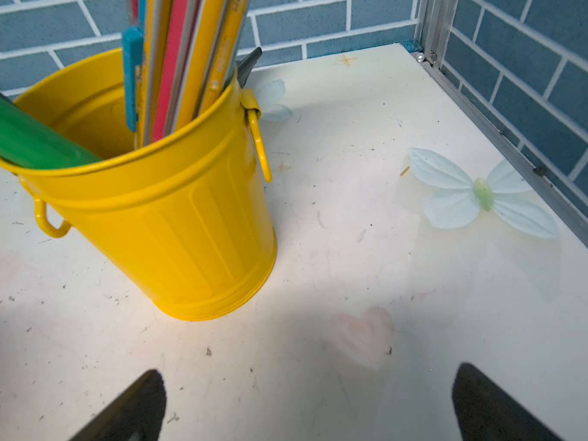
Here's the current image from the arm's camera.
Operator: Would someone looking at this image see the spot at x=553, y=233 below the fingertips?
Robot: no
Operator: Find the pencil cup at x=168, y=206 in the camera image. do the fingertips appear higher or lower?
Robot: lower
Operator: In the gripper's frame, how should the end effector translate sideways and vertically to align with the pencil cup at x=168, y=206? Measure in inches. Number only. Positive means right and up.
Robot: -2.1, 1.5
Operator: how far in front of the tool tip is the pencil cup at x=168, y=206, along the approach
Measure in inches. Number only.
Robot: 1.6
